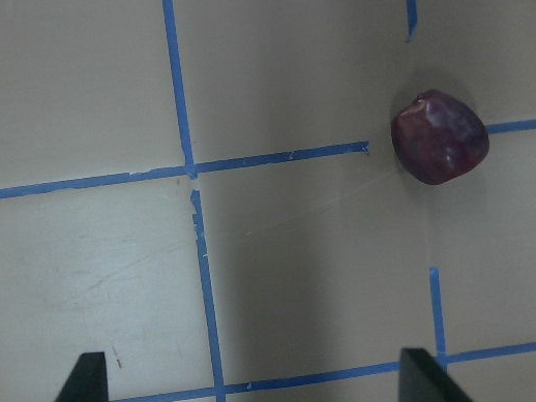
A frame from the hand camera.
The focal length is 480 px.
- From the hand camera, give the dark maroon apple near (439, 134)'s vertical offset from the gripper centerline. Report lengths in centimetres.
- up: 7.5cm
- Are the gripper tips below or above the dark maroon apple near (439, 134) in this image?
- below
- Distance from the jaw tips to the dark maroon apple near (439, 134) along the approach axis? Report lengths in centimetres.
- approx. 29.0cm
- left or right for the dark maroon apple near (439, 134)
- right
